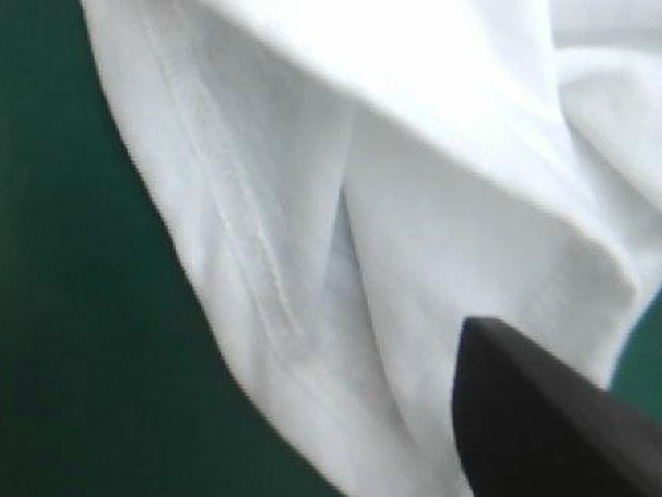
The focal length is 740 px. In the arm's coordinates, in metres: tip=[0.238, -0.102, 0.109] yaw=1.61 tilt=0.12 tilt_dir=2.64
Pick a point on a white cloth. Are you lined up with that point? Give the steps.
White cloth: pixel (404, 80)
Spot straight below the gripper: (222, 294)
Gap right in the image ≈ 0.034 m
Gap up in the image ≈ 0.043 m
Image right, in the arm's axes = (cos(yaw), sin(yaw)) = (cos(1.61), sin(1.61)) = (-0.039, 0.999)
Image up, in the arm's axes = (-sin(yaw), cos(yaw)) = (-0.999, -0.039)
Move = gap right · image right + gap up · image up = 0.034 · (-0.039, 0.999) + 0.043 · (-0.999, -0.039) = (-0.044, 0.032) m
Target = tip + move = (0.238, -0.102) + (-0.044, 0.032) = (0.194, -0.070) m
Distance to move = √((-0.044)² + 0.032²) = 0.054 m
Lined up (within 0.02 m)? 0.054 ≥ 0.02, so no
